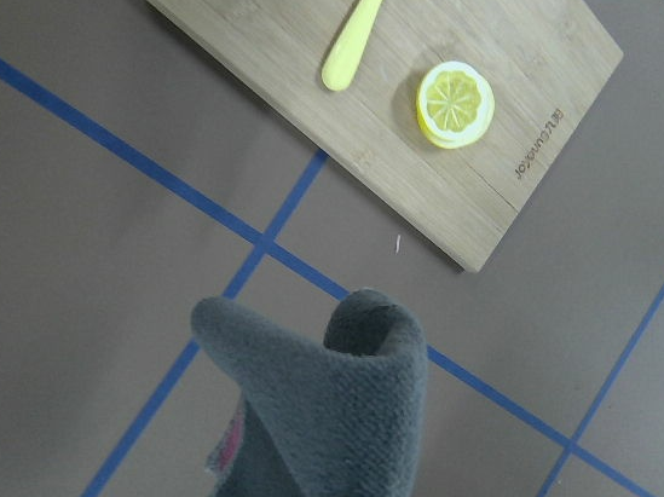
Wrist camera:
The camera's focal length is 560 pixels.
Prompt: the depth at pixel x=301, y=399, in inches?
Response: Approximately 5.8 inches.

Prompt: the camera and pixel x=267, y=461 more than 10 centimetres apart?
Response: Yes

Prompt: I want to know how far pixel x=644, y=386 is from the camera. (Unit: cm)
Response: Its depth is about 60.0 centimetres.

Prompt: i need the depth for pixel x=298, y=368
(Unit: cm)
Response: Roughly 15.0 centimetres from the viewpoint.

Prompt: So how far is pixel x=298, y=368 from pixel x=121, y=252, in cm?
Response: Approximately 26.2 centimetres.

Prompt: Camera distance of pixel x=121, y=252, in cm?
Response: The depth is 37.4 centimetres.

